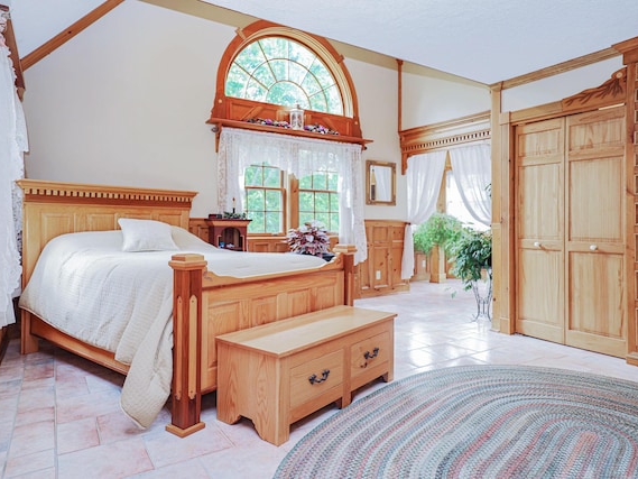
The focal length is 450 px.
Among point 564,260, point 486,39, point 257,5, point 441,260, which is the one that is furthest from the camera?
point 441,260

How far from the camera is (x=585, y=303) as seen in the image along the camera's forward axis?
3746 mm

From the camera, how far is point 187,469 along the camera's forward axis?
183cm

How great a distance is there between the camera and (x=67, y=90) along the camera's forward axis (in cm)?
418

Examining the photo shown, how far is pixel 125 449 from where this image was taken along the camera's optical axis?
1.99 metres

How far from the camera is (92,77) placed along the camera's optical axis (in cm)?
430

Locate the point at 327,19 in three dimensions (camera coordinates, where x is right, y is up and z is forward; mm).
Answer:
(55, 1378, 2831)

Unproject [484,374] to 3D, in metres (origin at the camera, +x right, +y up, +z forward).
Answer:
(1.11, -0.90, 3.05)

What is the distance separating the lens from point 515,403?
2.55 metres

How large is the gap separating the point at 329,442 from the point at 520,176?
319 centimetres

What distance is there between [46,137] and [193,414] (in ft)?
10.6

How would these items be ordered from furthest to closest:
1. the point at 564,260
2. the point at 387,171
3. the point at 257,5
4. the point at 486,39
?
the point at 387,171 > the point at 564,260 > the point at 486,39 > the point at 257,5

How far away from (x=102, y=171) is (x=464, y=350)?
12.1ft

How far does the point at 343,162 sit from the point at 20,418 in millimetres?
4644

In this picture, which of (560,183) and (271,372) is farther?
(560,183)

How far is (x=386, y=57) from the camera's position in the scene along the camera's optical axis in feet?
21.6

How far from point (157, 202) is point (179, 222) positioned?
30 cm

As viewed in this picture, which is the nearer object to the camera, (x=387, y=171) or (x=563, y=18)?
(x=563, y=18)

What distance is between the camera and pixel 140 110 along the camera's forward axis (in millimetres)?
4564

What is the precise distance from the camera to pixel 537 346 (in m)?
3.87

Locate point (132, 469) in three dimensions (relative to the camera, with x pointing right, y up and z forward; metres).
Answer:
(-0.76, -0.94, 1.82)

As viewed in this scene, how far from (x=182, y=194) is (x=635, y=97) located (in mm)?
3900
